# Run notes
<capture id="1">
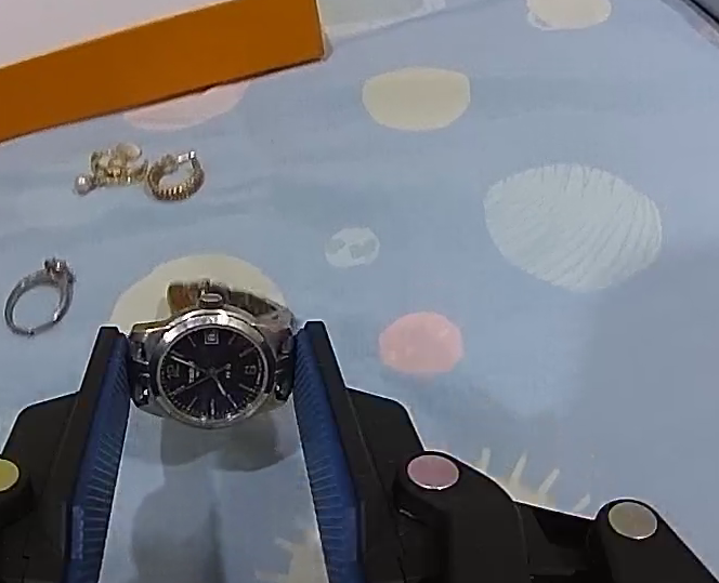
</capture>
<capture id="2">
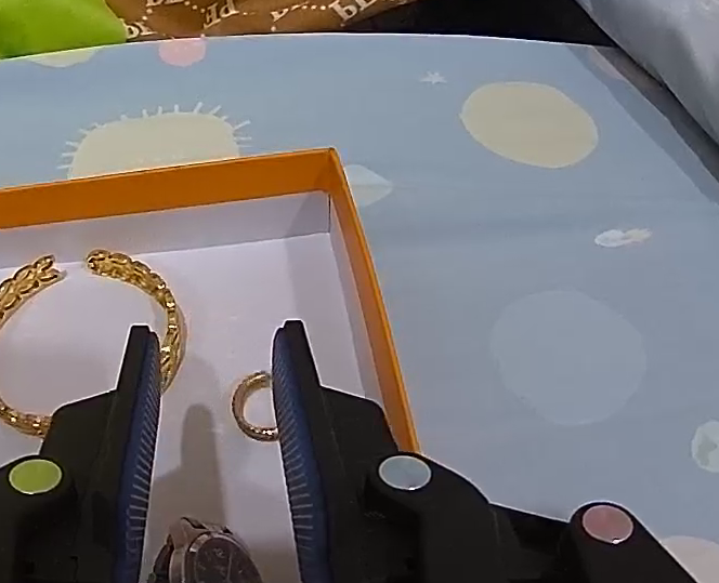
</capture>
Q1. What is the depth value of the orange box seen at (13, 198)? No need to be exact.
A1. Around 17 cm.

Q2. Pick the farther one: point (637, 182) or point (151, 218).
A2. Point (637, 182) is further away.

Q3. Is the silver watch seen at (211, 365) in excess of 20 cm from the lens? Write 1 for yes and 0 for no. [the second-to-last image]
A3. 0

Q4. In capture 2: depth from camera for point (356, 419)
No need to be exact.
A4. About 10 cm from the camera.

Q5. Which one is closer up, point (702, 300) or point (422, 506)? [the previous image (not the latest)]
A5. The nearer one is point (422, 506).

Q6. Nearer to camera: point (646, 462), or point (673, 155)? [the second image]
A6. Point (646, 462), by the look of it.

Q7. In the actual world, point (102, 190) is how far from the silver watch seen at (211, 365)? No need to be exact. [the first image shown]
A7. Somewhere around 11 cm.

